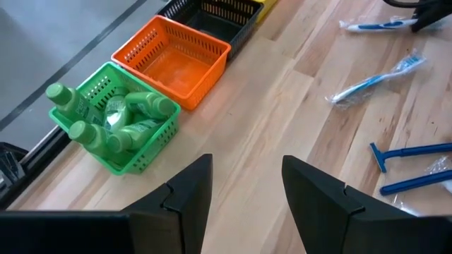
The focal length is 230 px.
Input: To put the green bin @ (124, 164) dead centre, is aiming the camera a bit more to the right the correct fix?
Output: no
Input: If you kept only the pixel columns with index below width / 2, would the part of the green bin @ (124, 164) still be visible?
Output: yes
